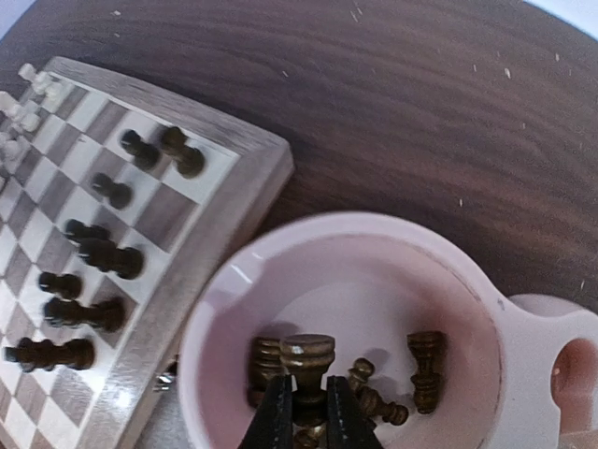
closest to cam between the spot at pixel (249,344) and the spot at pixel (510,148)?
=> The spot at pixel (249,344)
Tell me how far it is between the spot at pixel (249,344) and the spot at pixel (435,433). Answer in cm. Roughly is fine.
=> 10 cm
The spot at pixel (461,185) or the spot at pixel (199,362), which one's closer?
=> The spot at pixel (199,362)
How far does the spot at pixel (420,21) lie from the point of view of this shot (cm)? Roughly is fine.
=> 22 cm
The spot at pixel (435,433) — depth (cm)? Roughly is fine.
=> 12 cm
The spot at pixel (174,318) — depth (cm)? Roughly is fine.
=> 14 cm
dist the spot at pixel (510,148) to the spot at pixel (174,318) (cm)? Roughly is fine.
=> 23 cm
